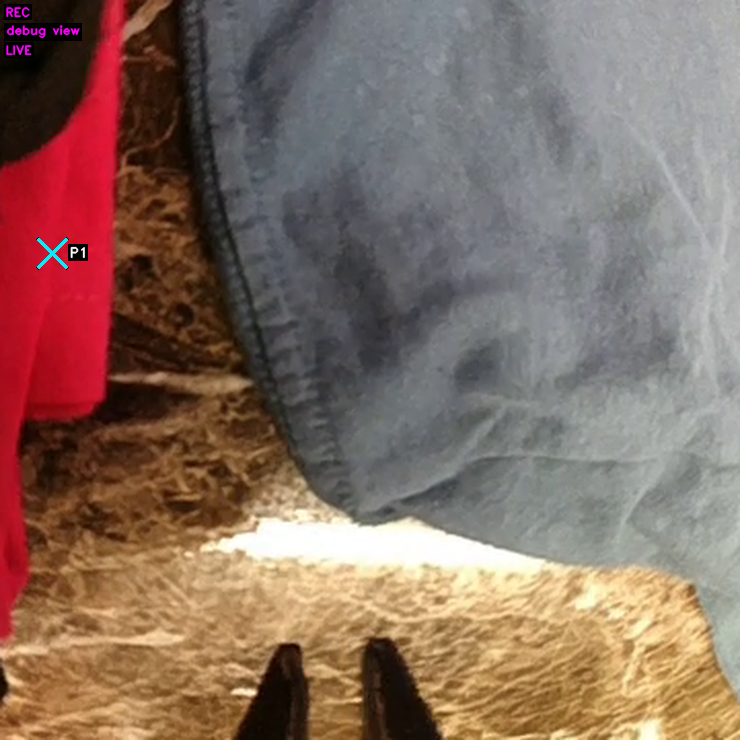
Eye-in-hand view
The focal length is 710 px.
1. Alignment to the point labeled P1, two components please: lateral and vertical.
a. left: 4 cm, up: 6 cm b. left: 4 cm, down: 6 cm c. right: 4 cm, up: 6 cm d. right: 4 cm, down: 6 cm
a.
